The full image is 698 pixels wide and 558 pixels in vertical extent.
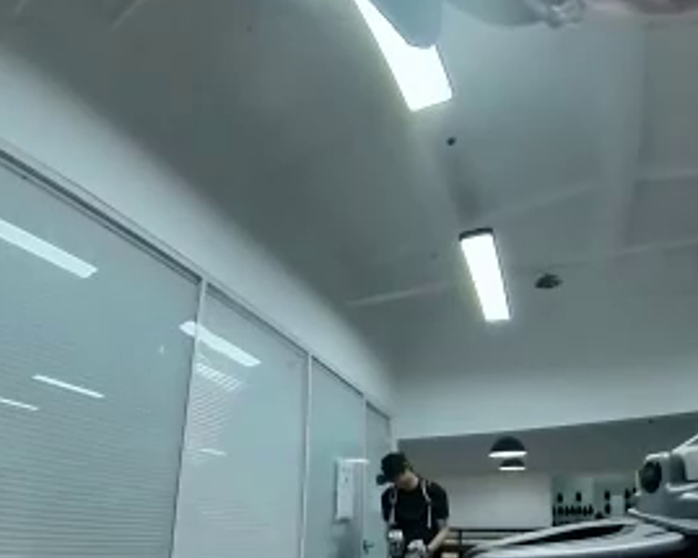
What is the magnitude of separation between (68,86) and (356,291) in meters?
3.166

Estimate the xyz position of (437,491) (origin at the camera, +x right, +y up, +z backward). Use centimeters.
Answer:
(73.9, -154.1, -271.1)

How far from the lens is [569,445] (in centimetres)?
478.9

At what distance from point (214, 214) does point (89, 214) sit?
89.0 centimetres

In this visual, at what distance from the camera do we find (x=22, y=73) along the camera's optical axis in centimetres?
134.9

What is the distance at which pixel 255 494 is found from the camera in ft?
6.198

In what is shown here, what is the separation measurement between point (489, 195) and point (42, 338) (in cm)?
339.9

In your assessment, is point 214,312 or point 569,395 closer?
point 214,312

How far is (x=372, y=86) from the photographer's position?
270.9 cm

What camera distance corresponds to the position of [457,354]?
14.993 feet

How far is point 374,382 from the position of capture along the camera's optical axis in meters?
4.001

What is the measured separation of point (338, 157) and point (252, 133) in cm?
65.5

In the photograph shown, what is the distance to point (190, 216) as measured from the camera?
2.108 m

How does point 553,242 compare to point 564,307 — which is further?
point 564,307

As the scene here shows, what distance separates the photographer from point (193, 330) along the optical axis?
6.069 ft

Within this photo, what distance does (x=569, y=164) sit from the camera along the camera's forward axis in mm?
3246

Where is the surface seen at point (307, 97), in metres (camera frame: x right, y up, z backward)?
(-0.234, 1.233, -2.701)

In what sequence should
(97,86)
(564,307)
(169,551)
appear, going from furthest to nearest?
(564,307), (97,86), (169,551)

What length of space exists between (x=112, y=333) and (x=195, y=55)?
1892 millimetres

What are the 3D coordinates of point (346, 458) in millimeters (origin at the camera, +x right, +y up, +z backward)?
(29, -1451, -3027)

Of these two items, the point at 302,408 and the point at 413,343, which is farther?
the point at 413,343

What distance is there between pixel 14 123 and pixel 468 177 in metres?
3.063

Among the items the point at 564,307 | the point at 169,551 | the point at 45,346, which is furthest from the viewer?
the point at 564,307
